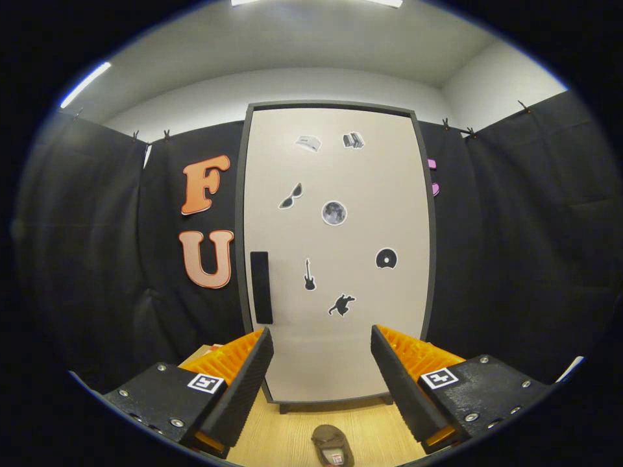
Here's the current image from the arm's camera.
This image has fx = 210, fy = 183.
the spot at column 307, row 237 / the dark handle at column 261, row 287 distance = 12.5 centimeters
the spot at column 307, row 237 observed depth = 35.8 centimeters
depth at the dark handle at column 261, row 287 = 34.0 centimeters
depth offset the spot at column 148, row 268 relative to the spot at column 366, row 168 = 44.6 centimeters
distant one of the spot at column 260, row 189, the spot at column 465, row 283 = the spot at column 465, row 283
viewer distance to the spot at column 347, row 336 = 35.5 centimeters
